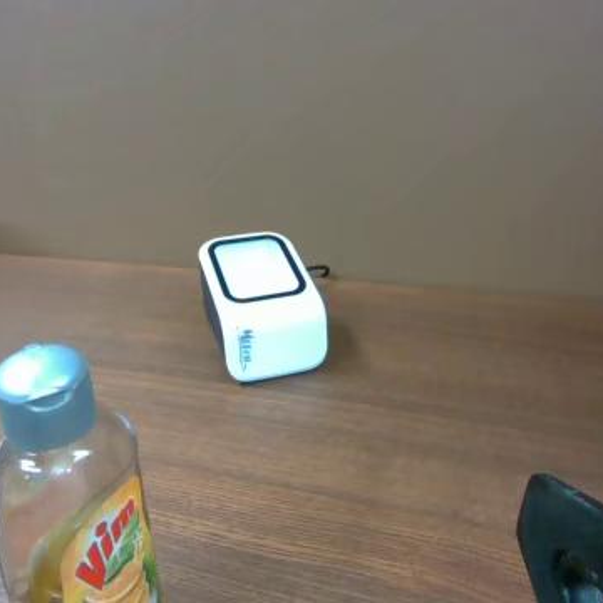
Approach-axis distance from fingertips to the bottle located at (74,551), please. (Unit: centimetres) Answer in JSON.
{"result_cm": 6.6}
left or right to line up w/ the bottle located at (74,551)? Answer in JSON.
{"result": "left"}
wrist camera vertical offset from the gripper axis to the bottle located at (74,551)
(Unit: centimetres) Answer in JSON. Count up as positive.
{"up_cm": -9.1}
